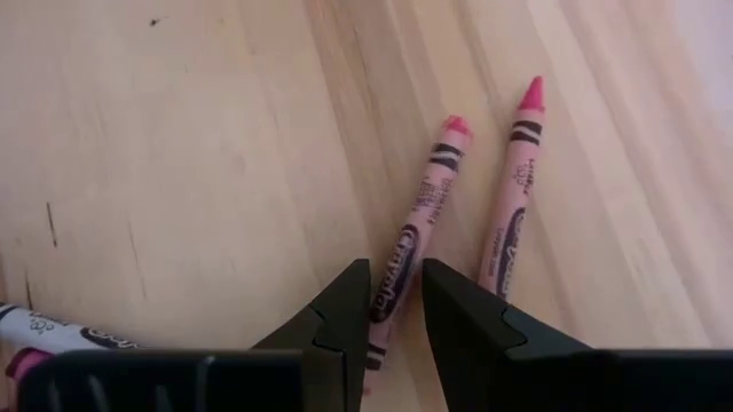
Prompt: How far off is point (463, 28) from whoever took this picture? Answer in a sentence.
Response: The z-distance from the camera to point (463, 28) is 123 mm.

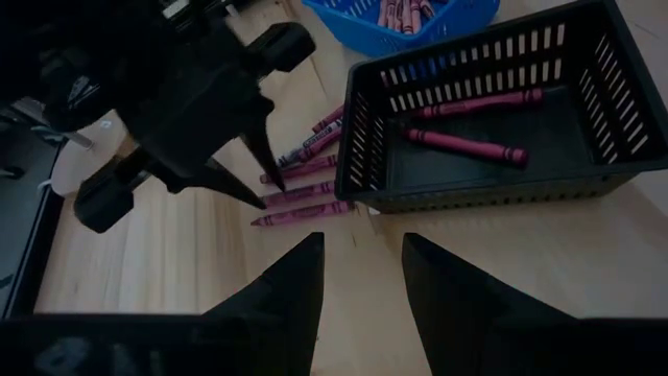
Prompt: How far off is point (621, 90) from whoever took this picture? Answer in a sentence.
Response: The z-distance from the camera to point (621, 90) is 171 mm.

